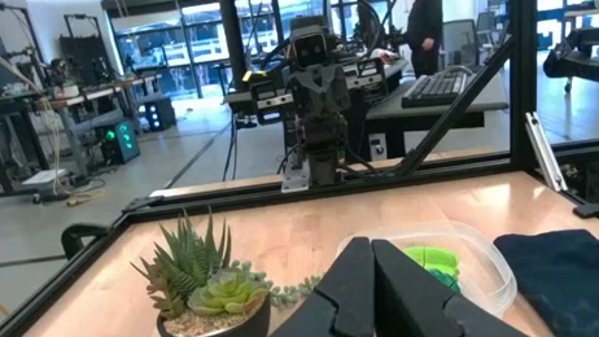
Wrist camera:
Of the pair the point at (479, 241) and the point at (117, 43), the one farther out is the point at (117, 43).
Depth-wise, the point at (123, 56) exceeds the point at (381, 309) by 4.86 m.
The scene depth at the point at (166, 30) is 4.82 m.
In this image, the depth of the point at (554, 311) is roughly 0.35 m.
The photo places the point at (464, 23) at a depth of 4.12 m.
